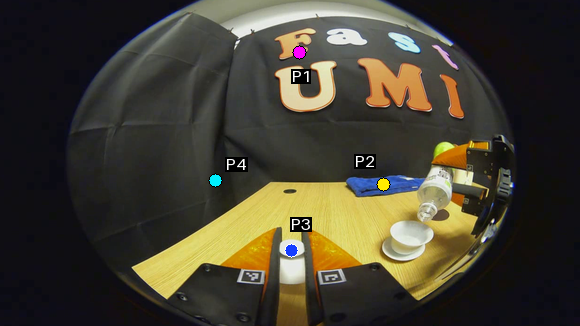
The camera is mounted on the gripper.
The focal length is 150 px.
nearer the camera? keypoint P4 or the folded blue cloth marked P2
The folded blue cloth marked P2, I think.
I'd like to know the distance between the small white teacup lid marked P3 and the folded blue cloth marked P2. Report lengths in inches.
Estimated: 22.6 in.
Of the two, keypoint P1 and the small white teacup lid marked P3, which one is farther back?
Keypoint P1 is the more distant one.
